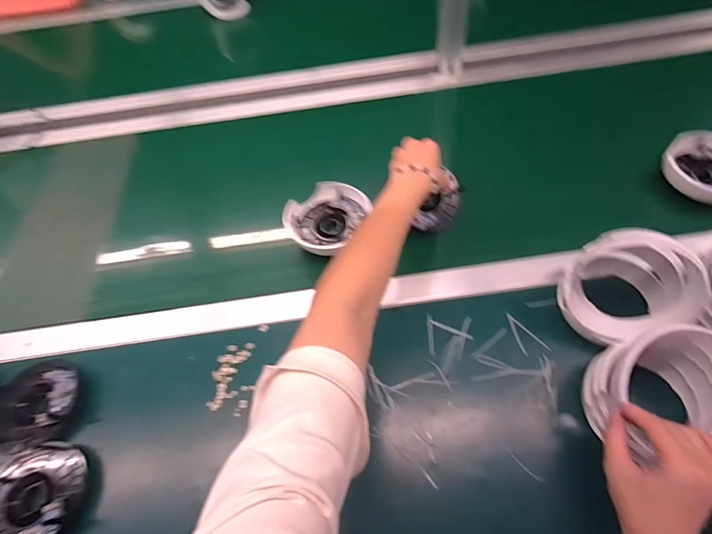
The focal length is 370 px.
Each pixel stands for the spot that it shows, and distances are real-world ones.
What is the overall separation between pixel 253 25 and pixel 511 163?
75.6cm

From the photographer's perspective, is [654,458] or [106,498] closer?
[654,458]

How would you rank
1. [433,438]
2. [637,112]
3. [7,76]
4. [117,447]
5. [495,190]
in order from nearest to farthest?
1. [433,438]
2. [117,447]
3. [637,112]
4. [495,190]
5. [7,76]

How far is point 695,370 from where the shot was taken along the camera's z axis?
13.76 inches

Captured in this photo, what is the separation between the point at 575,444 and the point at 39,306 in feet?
2.472

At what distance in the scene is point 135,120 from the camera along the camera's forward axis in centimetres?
85.1

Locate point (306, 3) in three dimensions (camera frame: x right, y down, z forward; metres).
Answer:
(-0.118, -0.657, 0.944)

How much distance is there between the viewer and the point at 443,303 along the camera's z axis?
0.459m

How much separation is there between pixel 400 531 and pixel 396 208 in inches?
12.31

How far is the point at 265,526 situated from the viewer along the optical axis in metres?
0.168

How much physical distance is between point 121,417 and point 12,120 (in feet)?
2.477

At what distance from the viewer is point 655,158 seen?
53.5 cm

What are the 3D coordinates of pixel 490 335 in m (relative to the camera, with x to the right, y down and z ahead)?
(0.162, 0.082, 0.431)

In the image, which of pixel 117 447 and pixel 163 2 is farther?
pixel 163 2

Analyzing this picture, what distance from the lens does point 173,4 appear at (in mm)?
1167

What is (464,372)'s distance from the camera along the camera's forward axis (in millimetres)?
413

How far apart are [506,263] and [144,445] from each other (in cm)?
52.4

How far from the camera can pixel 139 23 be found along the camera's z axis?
4.059ft

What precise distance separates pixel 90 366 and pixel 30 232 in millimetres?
287

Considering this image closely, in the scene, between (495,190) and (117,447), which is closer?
(117,447)

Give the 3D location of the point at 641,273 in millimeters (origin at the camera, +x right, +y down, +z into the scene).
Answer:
(348, 8, 430)

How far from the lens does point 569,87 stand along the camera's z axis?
67.0 cm

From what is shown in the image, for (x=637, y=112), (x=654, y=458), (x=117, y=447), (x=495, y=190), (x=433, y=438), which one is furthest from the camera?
(x=495, y=190)
